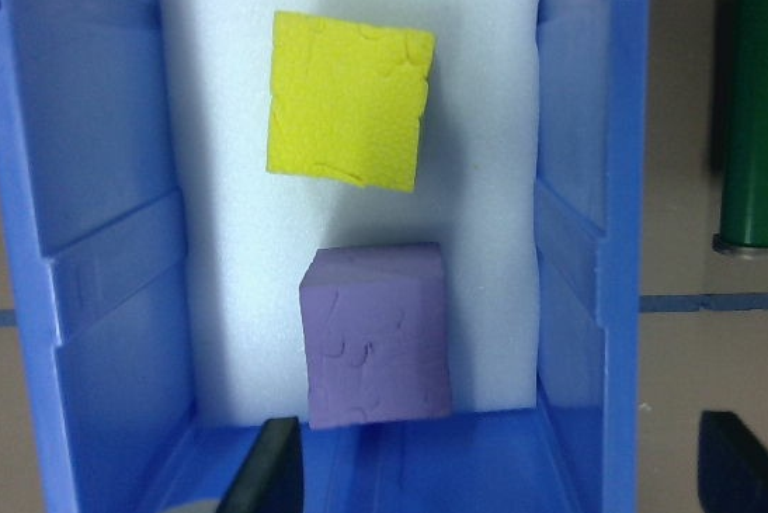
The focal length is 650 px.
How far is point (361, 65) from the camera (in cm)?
24.2
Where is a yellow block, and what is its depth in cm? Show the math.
Location: (348, 80)
Opposite edges: (333, 178), (355, 23)
Apparent size = √((355 - 333)² + (178 - 23)²) = 157 px
True size ≈ 5.8 cm
Depth = focal length × true size / apparent size = 650 × 5.8 / 157 = 24.0 cm
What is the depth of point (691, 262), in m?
0.355
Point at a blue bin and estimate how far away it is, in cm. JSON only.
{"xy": [80, 120], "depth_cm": 23.2}
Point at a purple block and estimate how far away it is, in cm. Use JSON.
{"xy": [374, 302], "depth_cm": 25.9}
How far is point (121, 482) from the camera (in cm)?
25.0
